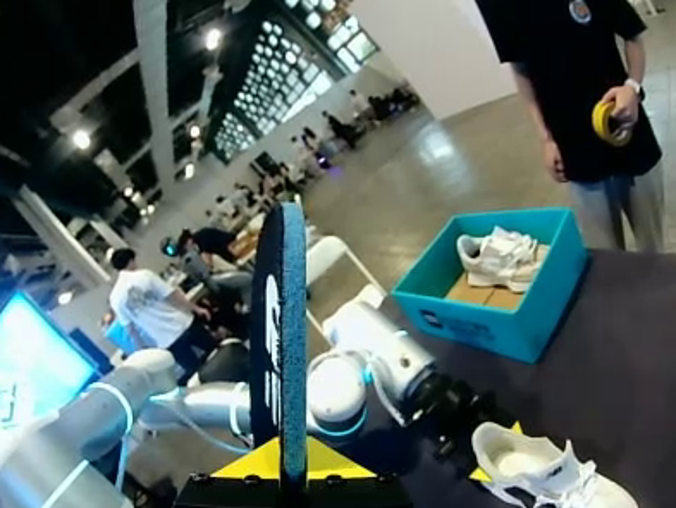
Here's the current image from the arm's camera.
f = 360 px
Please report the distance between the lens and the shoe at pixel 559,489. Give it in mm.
296 mm

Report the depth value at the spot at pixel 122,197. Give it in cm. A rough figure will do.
681 cm

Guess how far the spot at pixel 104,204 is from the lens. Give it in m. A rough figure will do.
6.62 m

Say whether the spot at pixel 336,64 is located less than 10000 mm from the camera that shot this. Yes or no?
yes

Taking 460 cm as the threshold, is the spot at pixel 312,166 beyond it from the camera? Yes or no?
yes

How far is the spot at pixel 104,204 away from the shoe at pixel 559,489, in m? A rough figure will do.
8.36 m

